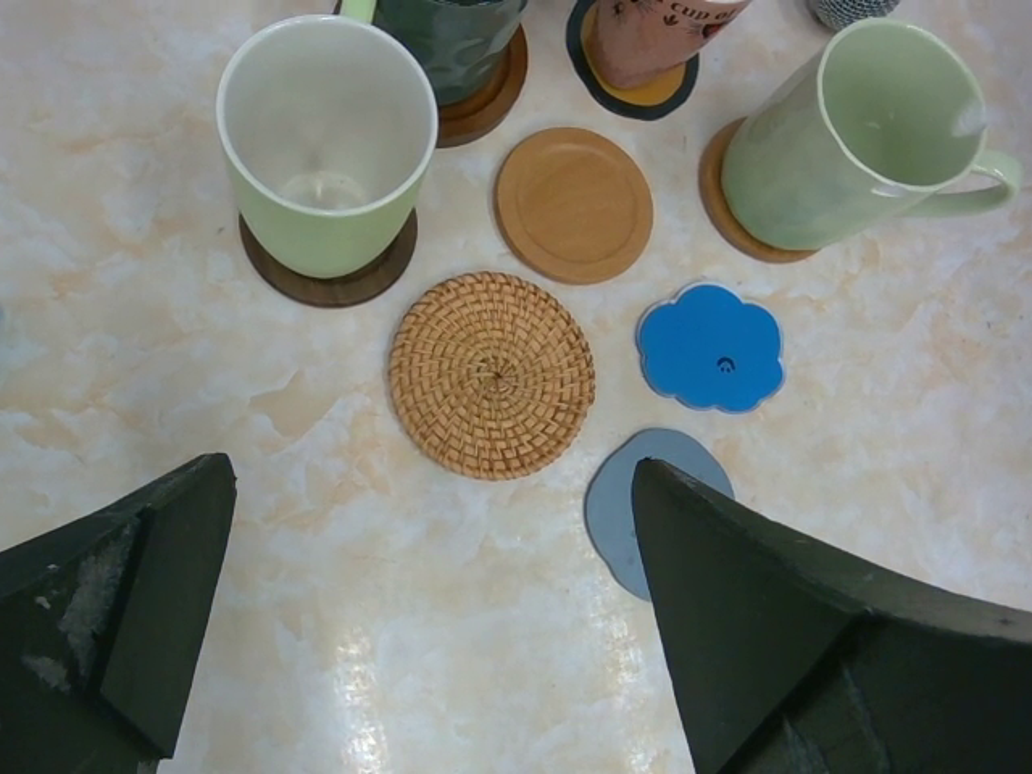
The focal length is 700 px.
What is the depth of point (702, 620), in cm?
11.0
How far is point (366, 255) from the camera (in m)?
0.311
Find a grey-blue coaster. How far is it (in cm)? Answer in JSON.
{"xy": [618, 549], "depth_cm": 35.6}
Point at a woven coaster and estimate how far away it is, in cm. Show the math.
Location: (489, 358)
Opposite edges: (399, 330), (581, 421)
Size in the image = sqrt((581 - 399)**2 + (421 - 330)**2) = 203 px
Actual size ~ 10.5 cm
Distance from the camera = focal length * actual size / size in the image = 700 * 10.5 / 203 = 36.2 cm
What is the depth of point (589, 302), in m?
0.379
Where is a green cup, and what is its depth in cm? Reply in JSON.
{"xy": [865, 136], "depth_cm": 37.0}
